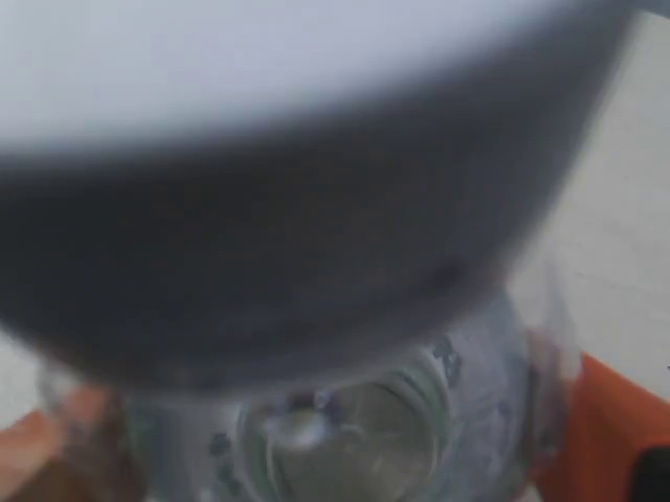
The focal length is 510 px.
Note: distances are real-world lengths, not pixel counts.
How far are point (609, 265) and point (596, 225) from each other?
0.075ft

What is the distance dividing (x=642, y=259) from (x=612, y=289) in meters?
0.023

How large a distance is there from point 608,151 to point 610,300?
9.2 centimetres

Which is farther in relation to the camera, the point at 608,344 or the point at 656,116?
the point at 656,116

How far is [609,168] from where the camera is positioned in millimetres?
284

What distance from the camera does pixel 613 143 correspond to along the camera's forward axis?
293mm

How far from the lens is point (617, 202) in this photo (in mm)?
273

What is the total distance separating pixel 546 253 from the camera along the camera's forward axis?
0.263 m

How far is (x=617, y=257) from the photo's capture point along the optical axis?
0.842 feet

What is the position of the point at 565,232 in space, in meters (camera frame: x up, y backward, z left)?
(-0.001, -0.266, -0.119)

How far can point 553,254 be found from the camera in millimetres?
261

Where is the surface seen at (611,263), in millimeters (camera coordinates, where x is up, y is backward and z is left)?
(-16, -256, -137)

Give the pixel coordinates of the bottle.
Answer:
(345,429)

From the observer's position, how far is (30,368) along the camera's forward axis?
25.4cm

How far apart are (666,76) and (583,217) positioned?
0.120 m

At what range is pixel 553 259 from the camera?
26.0 centimetres
